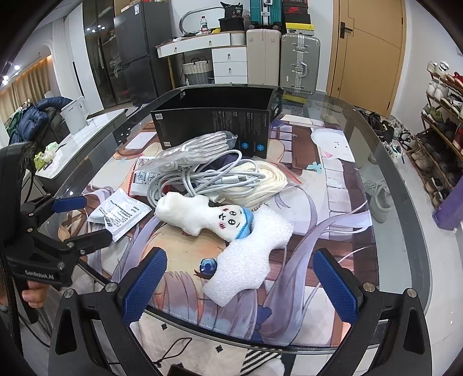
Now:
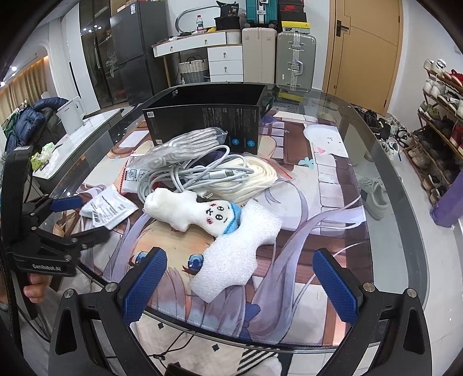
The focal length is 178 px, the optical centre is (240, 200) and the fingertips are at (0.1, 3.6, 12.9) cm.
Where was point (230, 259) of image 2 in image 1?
[244, 264]
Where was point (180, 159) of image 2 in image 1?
[192, 163]
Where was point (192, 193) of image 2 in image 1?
[203, 197]
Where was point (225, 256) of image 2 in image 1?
[239, 261]
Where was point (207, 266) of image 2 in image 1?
[221, 270]
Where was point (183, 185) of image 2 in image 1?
[195, 189]
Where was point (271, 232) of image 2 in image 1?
[284, 237]
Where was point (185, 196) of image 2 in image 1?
[196, 200]
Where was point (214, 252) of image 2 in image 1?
[227, 257]
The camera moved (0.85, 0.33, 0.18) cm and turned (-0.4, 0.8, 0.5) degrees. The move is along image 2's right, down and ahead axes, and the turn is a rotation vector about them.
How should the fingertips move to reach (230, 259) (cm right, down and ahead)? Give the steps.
Match in image 1: (244, 264)
Lens distortion: too large to triangulate
Estimated depth ≈ 12.4 cm
Right of the camera ≈ -0.7 cm
Down from the camera ≈ 4.3 cm
From the fingertips = (right, down, depth) - fingertips = (-0.7, 4.3, 12.4) - (0.1, 3.6, 12.9) = (-0.8, 0.7, -0.5) cm
Between the fingers? yes
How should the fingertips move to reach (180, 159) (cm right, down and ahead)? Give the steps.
Match in image 1: (192, 163)
Lens distortion: small
Corrected for the turn = (192, 163) rotated by (0.4, -0.8, -0.5) degrees = (189, 162)
Parallax in x = 189 - 180 = 9 px, too small to triangulate
Estimated depth ≈ 15.4 cm
Right of the camera ≈ -5.5 cm
Down from the camera ≈ -3.7 cm
From the fingertips = (right, down, depth) - fingertips = (-5.5, -3.7, 15.4) - (0.1, 3.6, 12.9) = (-5.6, -7.3, 2.5) cm
Between the fingers? no
